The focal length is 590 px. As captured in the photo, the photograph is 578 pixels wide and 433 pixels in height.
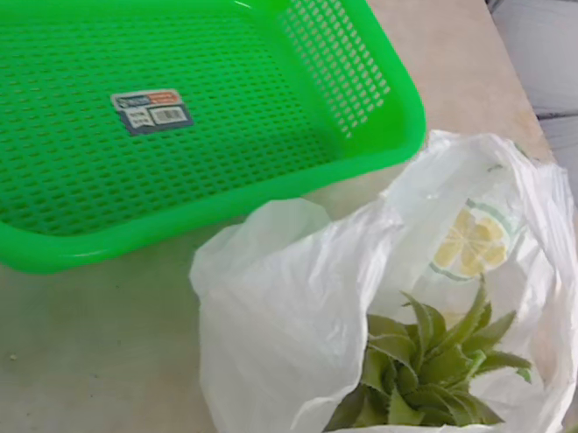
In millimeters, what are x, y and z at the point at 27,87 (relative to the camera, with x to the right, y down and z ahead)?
(-175, -82, 488)

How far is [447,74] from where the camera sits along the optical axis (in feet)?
2.458

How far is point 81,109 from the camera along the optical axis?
496mm

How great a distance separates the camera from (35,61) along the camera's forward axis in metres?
0.500

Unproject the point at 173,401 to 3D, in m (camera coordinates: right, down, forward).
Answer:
(-0.074, 0.121, 0.423)

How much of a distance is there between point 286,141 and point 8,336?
26.8 cm

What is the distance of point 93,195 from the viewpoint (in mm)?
468

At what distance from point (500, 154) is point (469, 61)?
21.44 inches

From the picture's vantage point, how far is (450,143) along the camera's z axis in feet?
0.971

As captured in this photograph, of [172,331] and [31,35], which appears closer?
[172,331]

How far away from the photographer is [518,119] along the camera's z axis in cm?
78.3

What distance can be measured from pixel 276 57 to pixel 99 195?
0.226 meters

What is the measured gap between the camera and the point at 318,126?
1.929 ft

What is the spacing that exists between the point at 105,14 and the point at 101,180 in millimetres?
146

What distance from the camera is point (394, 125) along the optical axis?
1.722 feet

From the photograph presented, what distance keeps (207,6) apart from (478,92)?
1.198 ft

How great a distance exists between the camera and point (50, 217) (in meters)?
0.449

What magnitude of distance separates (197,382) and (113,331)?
6.4 cm

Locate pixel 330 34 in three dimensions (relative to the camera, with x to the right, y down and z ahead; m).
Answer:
(0.046, -0.156, 0.573)
